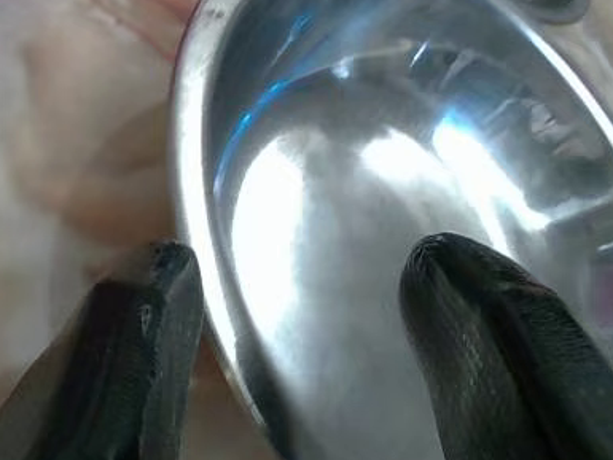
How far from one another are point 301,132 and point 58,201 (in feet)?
0.246

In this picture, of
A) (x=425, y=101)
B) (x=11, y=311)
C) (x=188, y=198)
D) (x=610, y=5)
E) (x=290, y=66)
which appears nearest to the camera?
(x=188, y=198)

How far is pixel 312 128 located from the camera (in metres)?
0.194

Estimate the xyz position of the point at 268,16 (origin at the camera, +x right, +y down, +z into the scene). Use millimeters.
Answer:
(-10, -53, 157)

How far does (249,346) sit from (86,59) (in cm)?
10.2

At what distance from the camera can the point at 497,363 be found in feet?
0.239

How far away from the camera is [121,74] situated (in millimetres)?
171

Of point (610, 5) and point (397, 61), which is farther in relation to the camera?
point (610, 5)

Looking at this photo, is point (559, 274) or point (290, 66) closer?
point (290, 66)

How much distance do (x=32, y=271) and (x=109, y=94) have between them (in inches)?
2.14

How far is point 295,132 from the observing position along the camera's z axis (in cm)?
19.0

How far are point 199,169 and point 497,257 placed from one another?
0.172ft

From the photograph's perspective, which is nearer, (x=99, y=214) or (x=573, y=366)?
(x=573, y=366)

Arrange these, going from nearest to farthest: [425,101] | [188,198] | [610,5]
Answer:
[188,198], [425,101], [610,5]

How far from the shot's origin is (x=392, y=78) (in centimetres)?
20.5

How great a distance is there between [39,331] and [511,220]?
0.505 ft

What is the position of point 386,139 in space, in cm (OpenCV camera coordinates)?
(2.5, -2.9, 20.9)

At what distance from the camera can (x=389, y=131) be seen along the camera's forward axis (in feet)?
0.687

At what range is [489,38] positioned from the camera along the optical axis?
0.203 meters

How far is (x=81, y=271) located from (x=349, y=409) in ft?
0.248

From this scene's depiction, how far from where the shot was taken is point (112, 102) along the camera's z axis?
16.6cm

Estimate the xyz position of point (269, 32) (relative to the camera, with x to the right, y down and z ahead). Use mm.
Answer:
(-10, -51, 164)

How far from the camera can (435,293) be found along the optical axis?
0.094 metres
